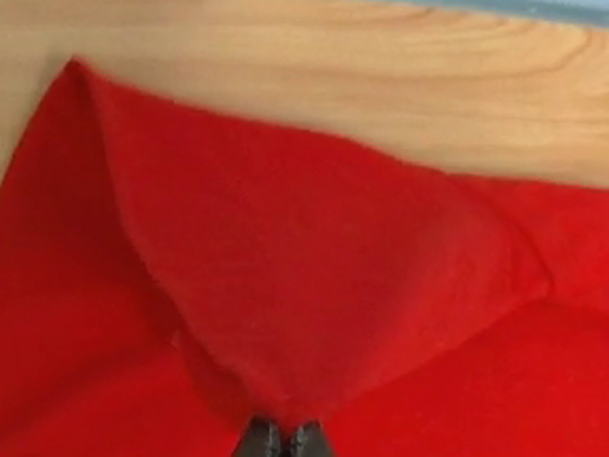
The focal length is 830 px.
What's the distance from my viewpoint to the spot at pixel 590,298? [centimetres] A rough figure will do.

37 cm

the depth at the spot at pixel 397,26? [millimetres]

341 mm

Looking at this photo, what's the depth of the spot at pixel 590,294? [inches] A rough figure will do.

15 in

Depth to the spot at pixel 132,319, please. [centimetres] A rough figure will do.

28 cm

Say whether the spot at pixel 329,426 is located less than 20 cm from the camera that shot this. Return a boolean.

False

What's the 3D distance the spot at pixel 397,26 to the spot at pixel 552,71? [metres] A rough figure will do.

0.08 m

